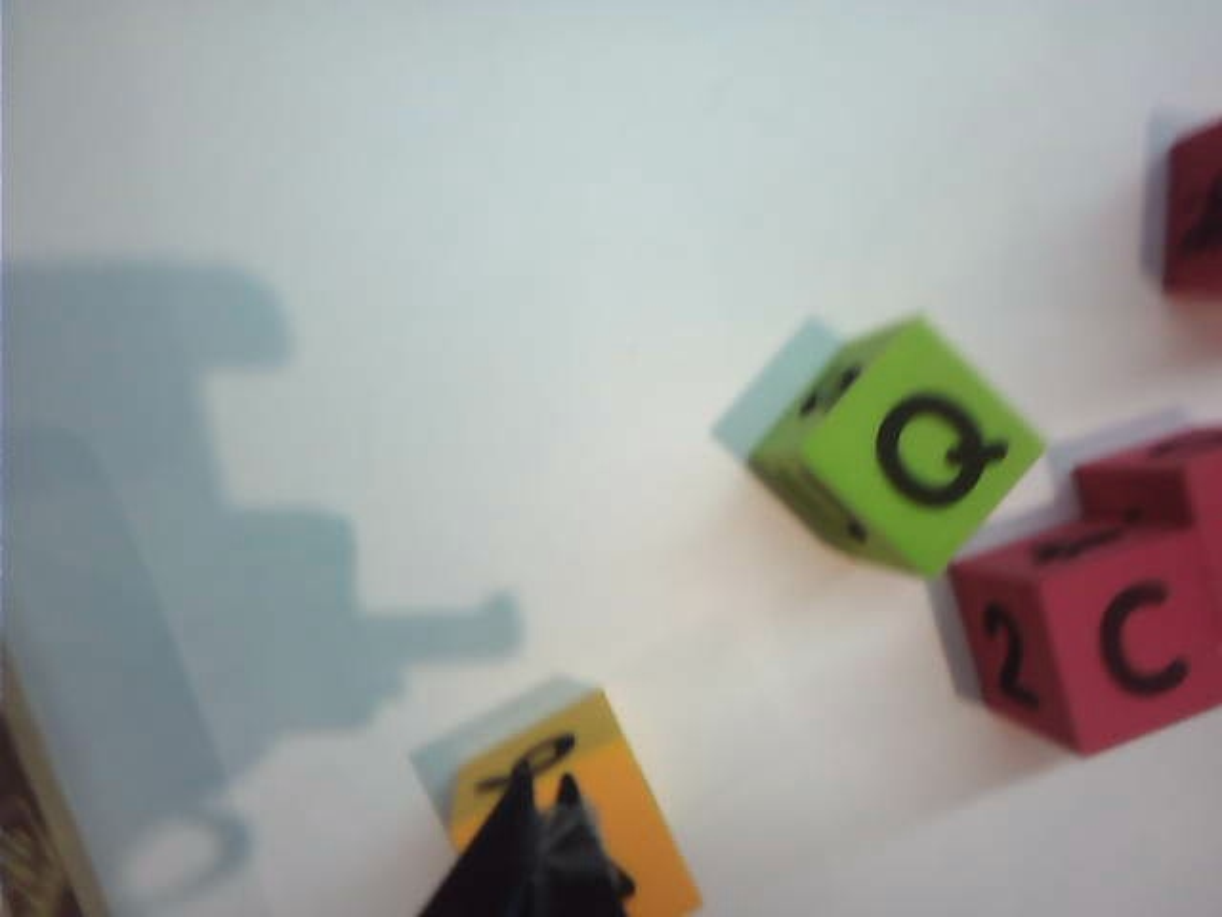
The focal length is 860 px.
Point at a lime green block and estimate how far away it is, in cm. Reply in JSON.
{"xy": [892, 457], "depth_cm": 23.2}
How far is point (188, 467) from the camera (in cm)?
25.4
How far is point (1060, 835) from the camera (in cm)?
29.6
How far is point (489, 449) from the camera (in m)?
0.27
